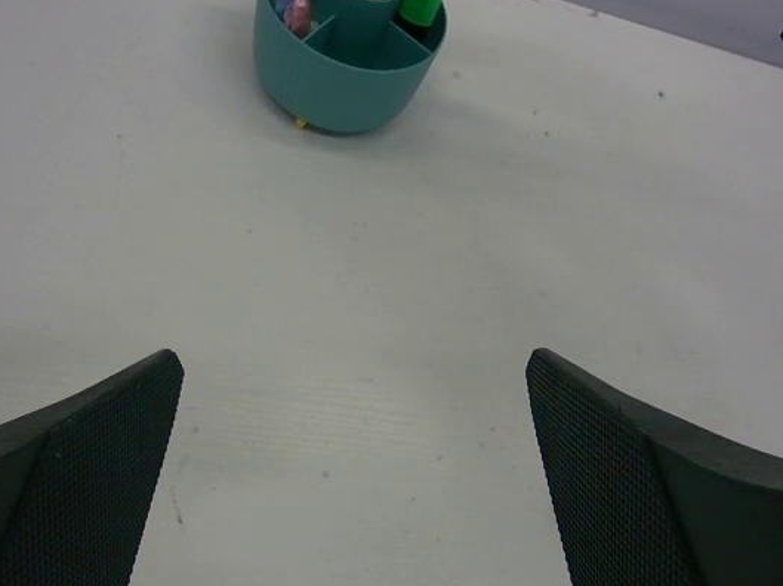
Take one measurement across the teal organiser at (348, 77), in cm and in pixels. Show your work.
Real size ≈ 13.8 cm
Edges: (255, 17), (433, 60)
Size in the image = √((433 − 255)² + (60 − 17)²) = 183 px
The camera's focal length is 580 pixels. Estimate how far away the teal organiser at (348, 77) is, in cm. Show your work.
Depth = focal length × real size ÷ size in the image = 580 × 13.8 ÷ 183 = 43.7 cm
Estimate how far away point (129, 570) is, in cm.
11.9
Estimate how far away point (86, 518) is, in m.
0.10
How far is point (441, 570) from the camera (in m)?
0.39
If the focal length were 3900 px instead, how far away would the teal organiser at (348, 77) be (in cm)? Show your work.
Depth = focal length × real size ÷ size in the image = 3900 × 13.8 ÷ 183 = 294.1 cm
